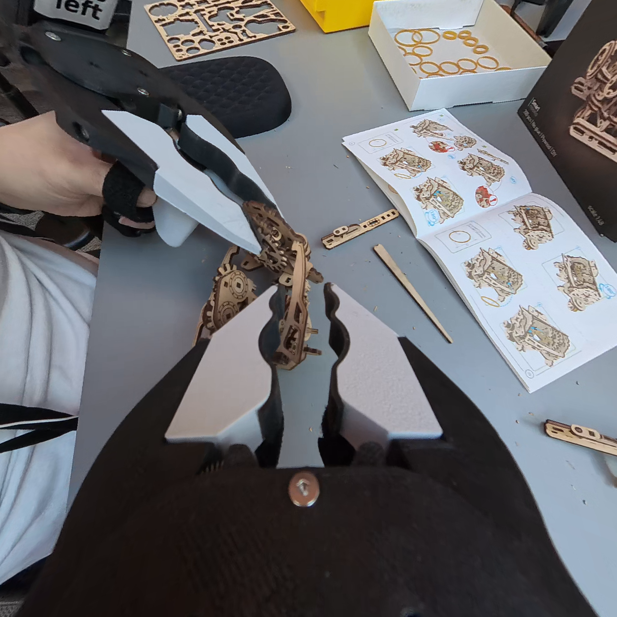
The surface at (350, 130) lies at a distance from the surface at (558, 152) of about 9 in.
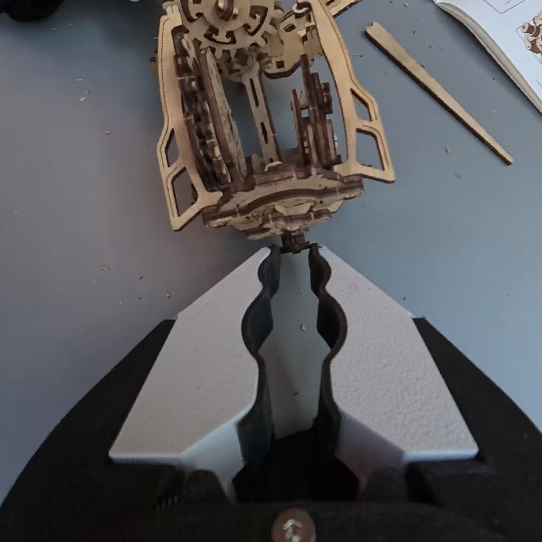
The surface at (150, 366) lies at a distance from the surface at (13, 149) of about 7 in.
